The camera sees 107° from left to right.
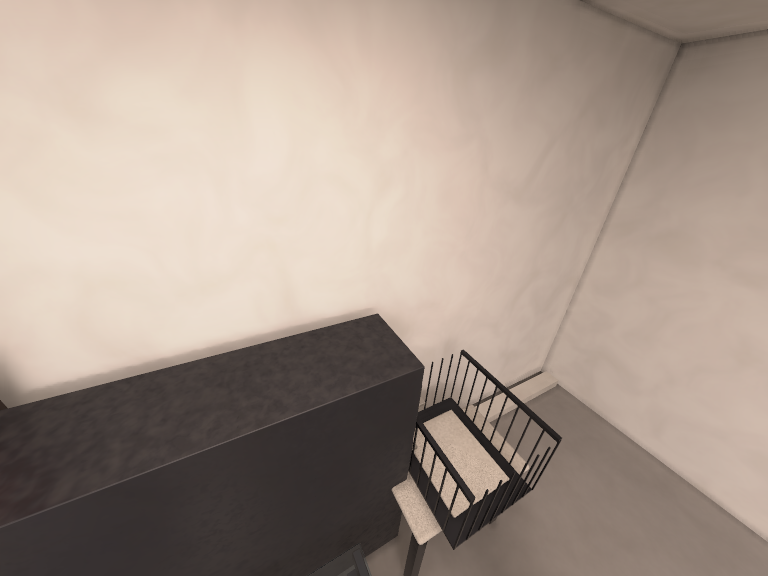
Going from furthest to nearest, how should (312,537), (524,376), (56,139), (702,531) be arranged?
1. (524,376)
2. (702,531)
3. (312,537)
4. (56,139)

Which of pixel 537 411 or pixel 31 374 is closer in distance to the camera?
pixel 31 374

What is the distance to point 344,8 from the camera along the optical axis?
98.2cm

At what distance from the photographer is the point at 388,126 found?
123.4cm

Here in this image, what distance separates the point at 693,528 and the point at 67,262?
390.1 cm

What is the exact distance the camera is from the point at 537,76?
1.481m

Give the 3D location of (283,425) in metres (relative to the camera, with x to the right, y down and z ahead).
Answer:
(-0.332, 0.454, 0.936)

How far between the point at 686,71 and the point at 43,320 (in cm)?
369.0

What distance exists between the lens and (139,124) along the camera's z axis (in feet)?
2.867

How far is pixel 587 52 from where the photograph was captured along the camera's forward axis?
1565 mm

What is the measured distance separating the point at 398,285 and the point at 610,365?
7.848 ft

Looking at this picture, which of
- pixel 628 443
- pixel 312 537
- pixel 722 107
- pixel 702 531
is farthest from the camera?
pixel 628 443

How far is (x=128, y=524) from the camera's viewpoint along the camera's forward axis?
820 millimetres

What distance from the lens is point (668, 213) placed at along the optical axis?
6.946 feet

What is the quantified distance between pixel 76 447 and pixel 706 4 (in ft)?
10.184

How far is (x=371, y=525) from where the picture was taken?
163.3 cm

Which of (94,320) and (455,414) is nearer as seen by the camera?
(94,320)

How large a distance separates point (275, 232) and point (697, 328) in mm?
2970

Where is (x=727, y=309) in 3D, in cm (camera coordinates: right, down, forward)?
(236.1, 14.8, 194.8)

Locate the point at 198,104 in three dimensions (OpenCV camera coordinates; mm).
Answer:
(-600, -593, 917)

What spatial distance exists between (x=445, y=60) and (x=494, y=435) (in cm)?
208.2

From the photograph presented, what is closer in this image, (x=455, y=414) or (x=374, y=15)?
(x=374, y=15)

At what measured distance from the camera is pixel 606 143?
2.006 metres
